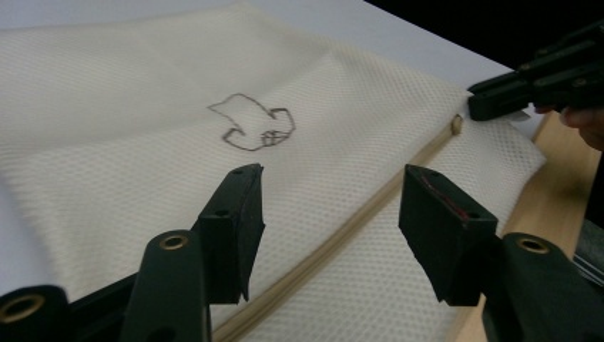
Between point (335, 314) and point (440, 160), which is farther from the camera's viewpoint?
point (440, 160)

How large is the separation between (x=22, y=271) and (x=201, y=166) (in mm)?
105

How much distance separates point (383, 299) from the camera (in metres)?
0.161

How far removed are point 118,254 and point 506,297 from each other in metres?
0.172

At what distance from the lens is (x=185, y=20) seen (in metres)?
0.334

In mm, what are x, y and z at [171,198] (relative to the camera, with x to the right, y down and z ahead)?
(-79, 17, 189)

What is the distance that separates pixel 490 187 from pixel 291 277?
168mm

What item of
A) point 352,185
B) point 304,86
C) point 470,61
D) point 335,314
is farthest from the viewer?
point 470,61

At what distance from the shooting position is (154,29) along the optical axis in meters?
0.306

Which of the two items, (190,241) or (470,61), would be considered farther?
(470,61)

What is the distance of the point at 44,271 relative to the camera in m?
0.154

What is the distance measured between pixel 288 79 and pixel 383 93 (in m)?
0.091

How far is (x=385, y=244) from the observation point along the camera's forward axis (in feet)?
0.599

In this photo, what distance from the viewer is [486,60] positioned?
17.55 inches

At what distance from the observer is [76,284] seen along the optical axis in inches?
5.54

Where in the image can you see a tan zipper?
(335, 241)

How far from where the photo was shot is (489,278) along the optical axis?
0.227 feet

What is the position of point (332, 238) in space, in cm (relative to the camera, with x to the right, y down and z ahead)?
(1.9, 4.0, 18.3)
